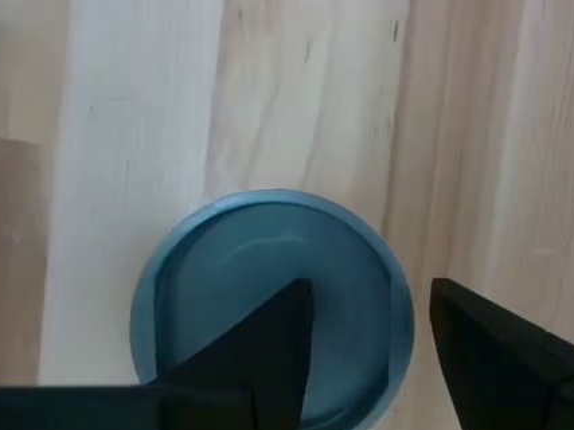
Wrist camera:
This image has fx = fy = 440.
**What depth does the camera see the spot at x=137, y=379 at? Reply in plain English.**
Seen from the camera, the spot at x=137, y=379 lies at a depth of 13.4 cm.

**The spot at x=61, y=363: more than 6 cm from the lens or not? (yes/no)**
Yes.

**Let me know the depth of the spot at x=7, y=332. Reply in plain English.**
The z-distance from the camera to the spot at x=7, y=332 is 13.5 cm.

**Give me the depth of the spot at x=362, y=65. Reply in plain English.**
In camera coordinates, the spot at x=362, y=65 has a depth of 12.4 cm.

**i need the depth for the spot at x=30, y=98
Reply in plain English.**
From where the picture was taken, the spot at x=30, y=98 is about 13.0 cm away.

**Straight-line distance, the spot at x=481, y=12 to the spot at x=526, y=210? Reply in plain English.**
The 3D distance between the spot at x=481, y=12 and the spot at x=526, y=210 comes to 5.9 cm.

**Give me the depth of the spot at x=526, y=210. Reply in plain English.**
The estimated depth of the spot at x=526, y=210 from the camera is 12.3 cm.

